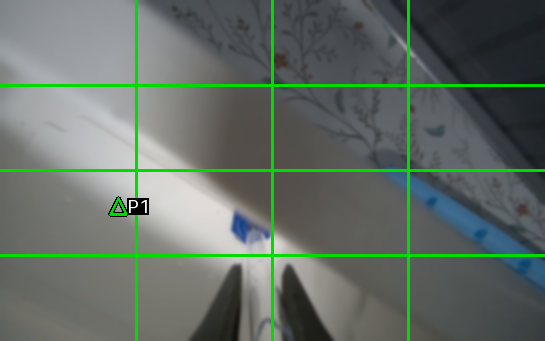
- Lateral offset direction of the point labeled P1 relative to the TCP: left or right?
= left
